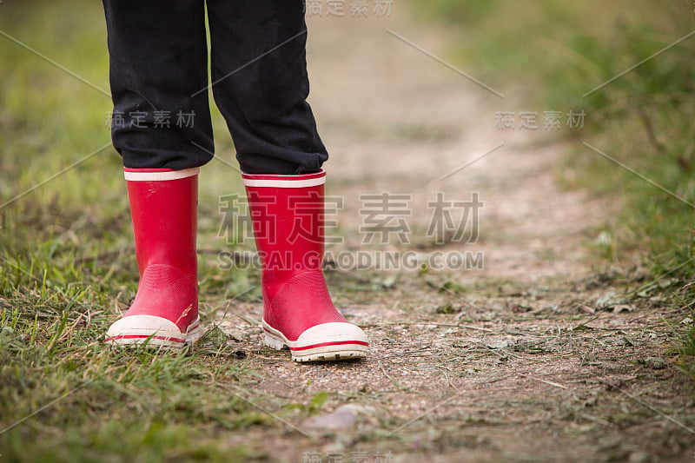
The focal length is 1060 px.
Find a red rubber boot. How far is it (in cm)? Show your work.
Pixel: (297, 269)
Endpoints: (274, 175), (320, 360)
Size in the image = √((320 - 274)² + (360 - 175)²) = 191 px
Real size ≈ 24.3 cm
Distance from the camera = focal length · real size / size in the image = 1060 · 24.3 / 191 = 134.9 cm
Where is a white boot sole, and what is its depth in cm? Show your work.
Pixel: (321, 342)
Endpoints: (263, 340), (368, 343)
Size in the image = √((368 - 263)² + (343 - 340)²) = 105 px
Real size ≈ 13.1 cm
Distance from the camera = focal length · real size / size in the image = 1060 · 13.1 / 105 = 132.2 cm
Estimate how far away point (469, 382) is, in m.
1.272
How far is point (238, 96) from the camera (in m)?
1.317
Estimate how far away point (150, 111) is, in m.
1.314
